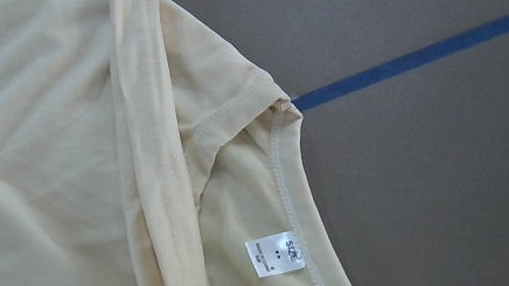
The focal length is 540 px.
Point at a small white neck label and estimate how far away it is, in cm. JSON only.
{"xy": [276, 253], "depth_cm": 26.8}
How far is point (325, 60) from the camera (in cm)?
30.8
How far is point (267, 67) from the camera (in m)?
0.314
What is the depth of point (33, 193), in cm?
30.6
